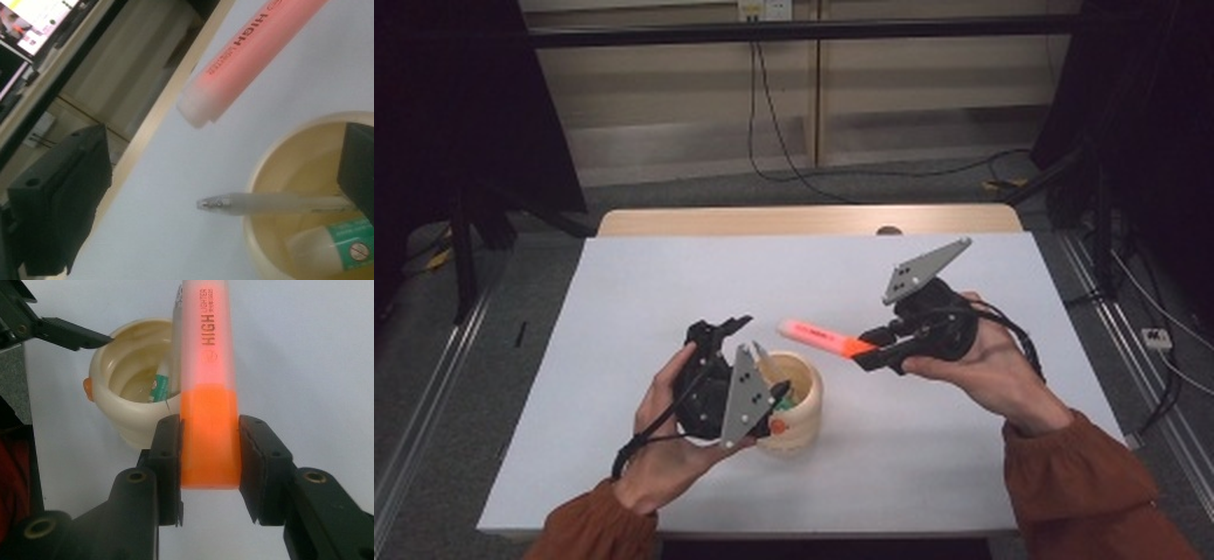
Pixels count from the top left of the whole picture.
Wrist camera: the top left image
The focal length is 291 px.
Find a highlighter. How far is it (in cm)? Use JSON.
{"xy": [254, 40], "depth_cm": 12.5}
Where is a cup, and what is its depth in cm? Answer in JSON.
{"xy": [316, 123], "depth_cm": 15.6}
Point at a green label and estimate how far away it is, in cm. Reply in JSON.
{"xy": [342, 246], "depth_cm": 15.5}
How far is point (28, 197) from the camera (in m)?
0.061
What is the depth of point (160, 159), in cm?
42.1
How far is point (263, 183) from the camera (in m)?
0.165
